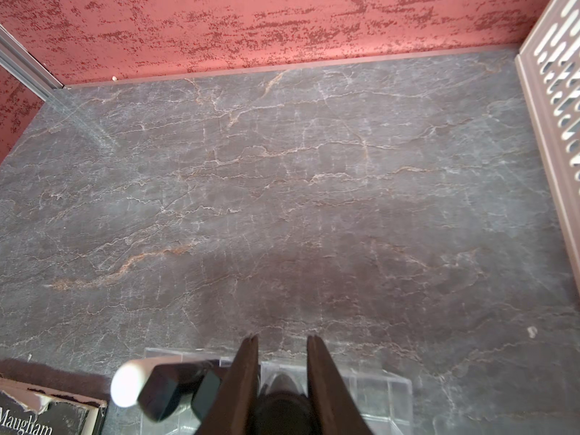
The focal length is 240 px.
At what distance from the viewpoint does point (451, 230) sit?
213 mm

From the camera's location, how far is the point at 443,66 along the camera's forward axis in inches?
11.24

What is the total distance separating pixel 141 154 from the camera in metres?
0.313

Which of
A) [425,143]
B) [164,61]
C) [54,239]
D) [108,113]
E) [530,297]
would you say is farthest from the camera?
[164,61]

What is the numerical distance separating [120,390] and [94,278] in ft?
0.615

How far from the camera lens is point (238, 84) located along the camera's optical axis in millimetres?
337

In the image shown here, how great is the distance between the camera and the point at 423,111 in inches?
10.46

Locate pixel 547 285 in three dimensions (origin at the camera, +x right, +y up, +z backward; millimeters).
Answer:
(186, -46, -187)

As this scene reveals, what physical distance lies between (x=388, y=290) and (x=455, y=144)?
15.2 cm

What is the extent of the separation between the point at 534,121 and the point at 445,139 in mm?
76

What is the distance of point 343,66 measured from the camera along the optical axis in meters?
0.314

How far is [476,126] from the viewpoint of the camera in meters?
0.248

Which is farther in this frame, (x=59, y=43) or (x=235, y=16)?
(x=59, y=43)

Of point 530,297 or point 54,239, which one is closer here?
point 530,297

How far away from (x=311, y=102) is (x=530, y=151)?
0.216 m

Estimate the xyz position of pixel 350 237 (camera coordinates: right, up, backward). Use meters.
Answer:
(0.054, -0.017, -0.224)

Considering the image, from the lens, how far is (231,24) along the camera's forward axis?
0.328 meters
